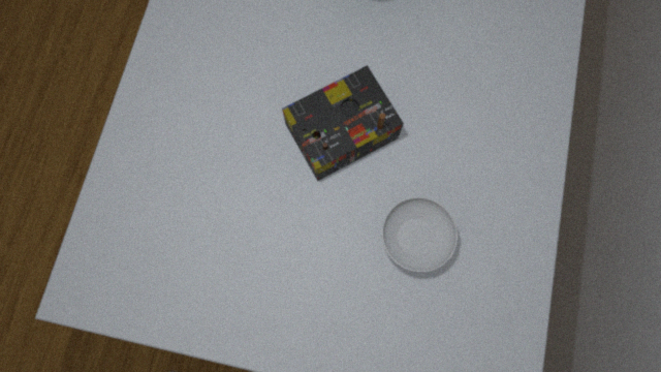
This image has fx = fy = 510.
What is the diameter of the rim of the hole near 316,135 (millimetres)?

12 mm

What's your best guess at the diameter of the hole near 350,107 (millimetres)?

28 mm

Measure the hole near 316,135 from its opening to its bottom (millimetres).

24 mm

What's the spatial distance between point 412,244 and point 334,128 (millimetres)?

200 mm

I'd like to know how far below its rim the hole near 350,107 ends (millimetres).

8 mm

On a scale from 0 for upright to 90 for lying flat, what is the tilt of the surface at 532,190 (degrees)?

90°

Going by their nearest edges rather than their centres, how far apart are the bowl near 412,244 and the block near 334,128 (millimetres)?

90 mm

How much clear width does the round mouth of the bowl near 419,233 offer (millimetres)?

101 mm

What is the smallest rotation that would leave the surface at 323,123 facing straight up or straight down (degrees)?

0°

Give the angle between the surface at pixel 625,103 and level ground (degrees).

90°

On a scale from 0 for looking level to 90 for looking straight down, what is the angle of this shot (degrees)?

75°

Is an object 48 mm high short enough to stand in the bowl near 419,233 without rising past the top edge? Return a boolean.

false

